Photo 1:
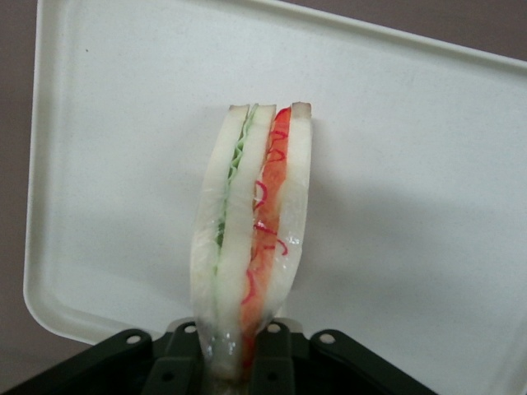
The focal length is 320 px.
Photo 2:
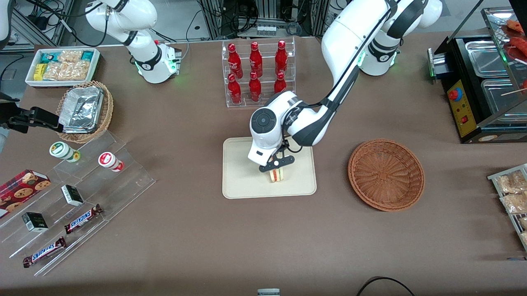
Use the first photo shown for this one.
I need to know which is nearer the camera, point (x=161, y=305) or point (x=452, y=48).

point (x=452, y=48)

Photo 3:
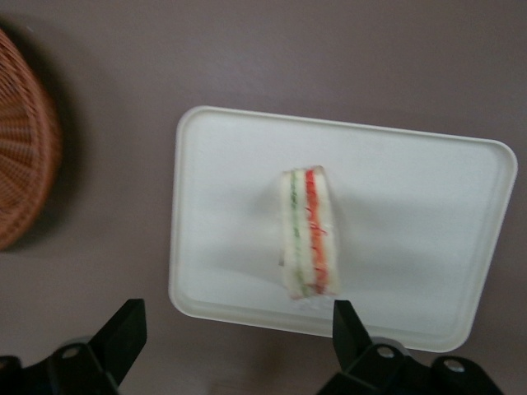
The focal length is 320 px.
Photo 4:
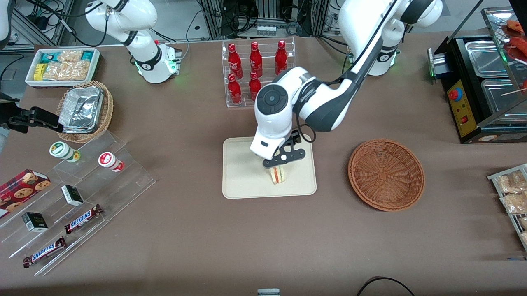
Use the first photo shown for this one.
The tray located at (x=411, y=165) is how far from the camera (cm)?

20.6 centimetres

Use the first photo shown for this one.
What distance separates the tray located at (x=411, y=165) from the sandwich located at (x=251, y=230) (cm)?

13.2 centimetres

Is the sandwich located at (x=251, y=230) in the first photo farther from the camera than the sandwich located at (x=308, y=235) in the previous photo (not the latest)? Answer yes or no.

no

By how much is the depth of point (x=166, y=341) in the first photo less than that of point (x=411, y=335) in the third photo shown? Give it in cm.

28.9 centimetres

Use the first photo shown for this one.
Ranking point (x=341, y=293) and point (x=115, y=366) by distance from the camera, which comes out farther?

point (x=341, y=293)

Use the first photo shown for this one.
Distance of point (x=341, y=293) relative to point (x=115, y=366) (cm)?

16.8 centimetres

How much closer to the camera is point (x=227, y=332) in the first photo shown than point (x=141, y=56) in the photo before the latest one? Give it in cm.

24.8 centimetres

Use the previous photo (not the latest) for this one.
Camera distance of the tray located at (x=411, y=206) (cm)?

37.0 centimetres

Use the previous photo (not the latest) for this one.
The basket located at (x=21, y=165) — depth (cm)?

38.2 centimetres

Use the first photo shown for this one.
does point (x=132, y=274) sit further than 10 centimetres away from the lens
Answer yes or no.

yes

